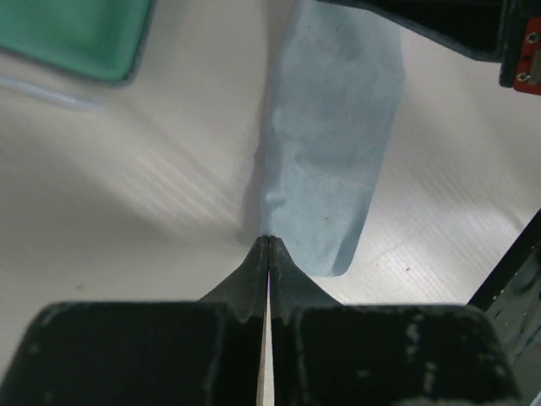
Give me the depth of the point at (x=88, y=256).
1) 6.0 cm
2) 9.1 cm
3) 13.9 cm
3) 13.9 cm
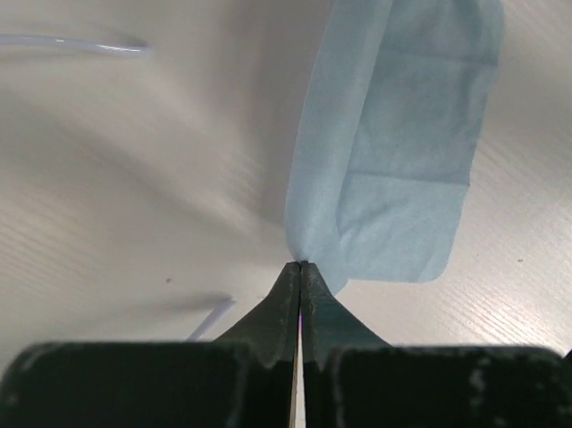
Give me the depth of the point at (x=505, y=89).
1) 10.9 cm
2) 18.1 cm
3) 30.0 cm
2) 18.1 cm
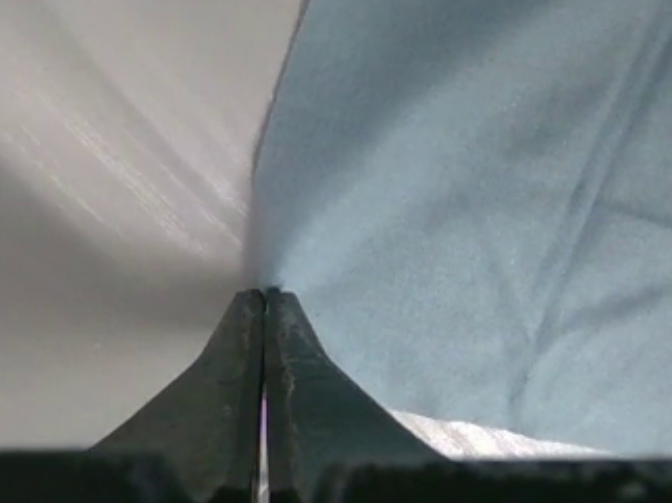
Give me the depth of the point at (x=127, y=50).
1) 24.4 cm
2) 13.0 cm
2) 13.0 cm
